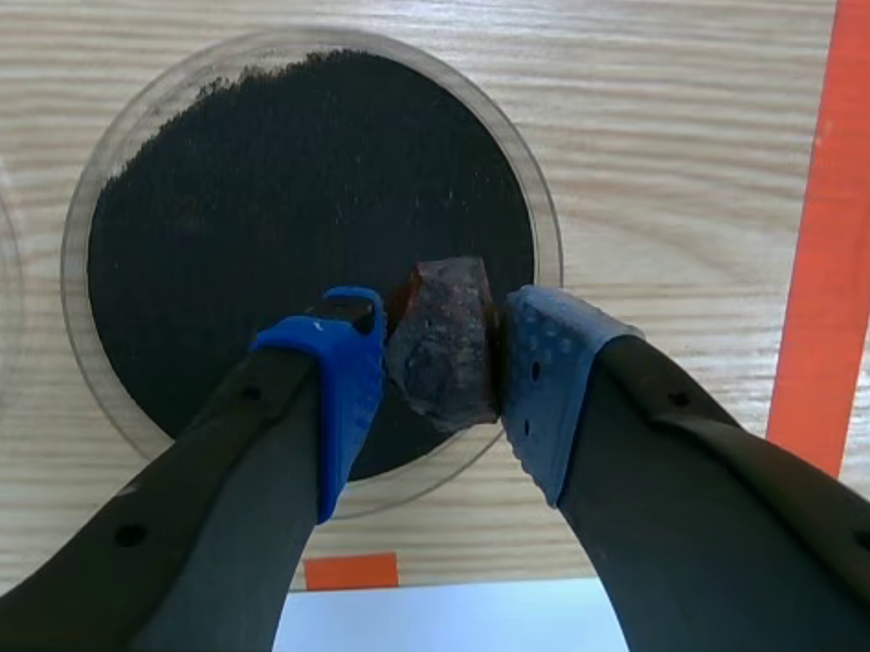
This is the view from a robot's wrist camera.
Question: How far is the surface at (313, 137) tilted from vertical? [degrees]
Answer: 88

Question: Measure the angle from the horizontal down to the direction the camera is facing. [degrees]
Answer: 73

